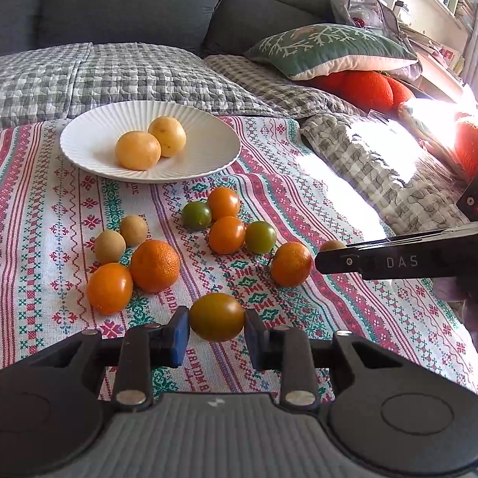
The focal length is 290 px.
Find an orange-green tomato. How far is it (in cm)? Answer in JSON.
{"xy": [217, 317], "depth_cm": 14.0}
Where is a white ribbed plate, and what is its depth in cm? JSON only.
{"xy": [209, 138], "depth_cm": 34.9}
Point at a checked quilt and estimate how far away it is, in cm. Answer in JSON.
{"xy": [32, 84], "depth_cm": 33.8}
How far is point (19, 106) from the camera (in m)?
0.325
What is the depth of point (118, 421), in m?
0.051
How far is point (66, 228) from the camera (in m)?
0.232
